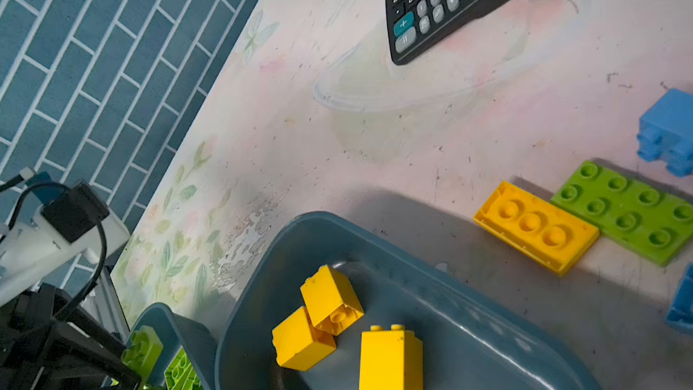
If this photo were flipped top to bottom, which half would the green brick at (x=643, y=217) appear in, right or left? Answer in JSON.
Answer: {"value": "right"}
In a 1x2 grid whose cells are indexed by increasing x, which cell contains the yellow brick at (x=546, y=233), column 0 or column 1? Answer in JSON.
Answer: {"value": "column 1"}
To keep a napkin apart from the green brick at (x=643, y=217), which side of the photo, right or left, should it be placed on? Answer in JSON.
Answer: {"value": "left"}
